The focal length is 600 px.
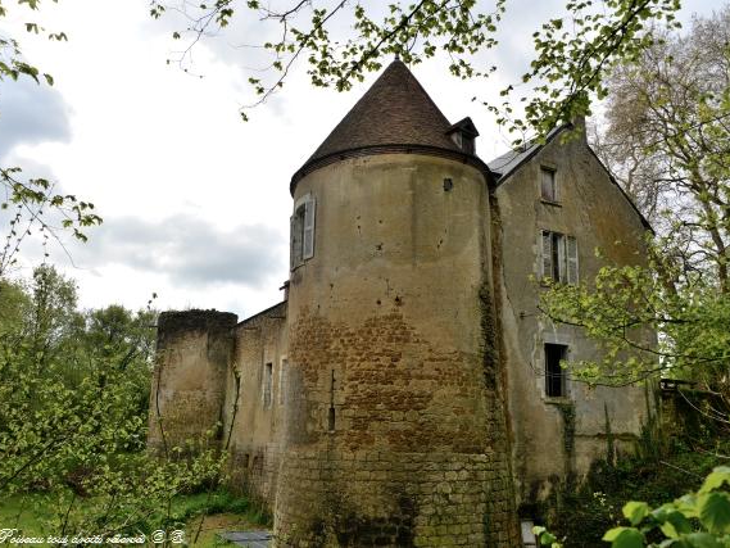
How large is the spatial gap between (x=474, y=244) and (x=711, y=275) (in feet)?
15.6

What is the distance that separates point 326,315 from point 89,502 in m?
5.42

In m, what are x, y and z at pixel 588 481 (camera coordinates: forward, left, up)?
(13.30, -4.90, -4.56)

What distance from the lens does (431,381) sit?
10.4 meters

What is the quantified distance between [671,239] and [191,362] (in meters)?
16.8

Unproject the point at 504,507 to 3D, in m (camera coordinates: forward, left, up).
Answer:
(10.68, -2.47, -4.13)

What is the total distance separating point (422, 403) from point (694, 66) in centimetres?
1225

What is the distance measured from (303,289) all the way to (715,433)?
11.5 meters

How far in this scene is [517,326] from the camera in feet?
42.7

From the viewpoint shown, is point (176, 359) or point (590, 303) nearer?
point (590, 303)

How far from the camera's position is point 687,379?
1718cm

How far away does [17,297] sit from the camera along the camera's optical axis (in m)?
19.3

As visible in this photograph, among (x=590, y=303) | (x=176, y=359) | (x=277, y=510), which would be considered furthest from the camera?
(x=176, y=359)

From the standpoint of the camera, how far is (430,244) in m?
11.2

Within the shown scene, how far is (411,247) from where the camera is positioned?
11040 millimetres

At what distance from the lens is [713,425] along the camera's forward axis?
15.6 metres

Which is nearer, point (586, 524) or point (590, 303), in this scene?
point (590, 303)

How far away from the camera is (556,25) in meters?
6.34

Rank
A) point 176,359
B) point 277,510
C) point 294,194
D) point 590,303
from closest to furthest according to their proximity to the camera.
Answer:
point 590,303 < point 277,510 < point 294,194 < point 176,359

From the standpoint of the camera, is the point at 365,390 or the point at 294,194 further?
the point at 294,194

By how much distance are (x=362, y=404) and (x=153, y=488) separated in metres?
4.58

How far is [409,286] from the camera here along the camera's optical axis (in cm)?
1084

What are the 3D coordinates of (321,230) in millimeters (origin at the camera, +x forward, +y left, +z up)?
(11795, 861, 860)
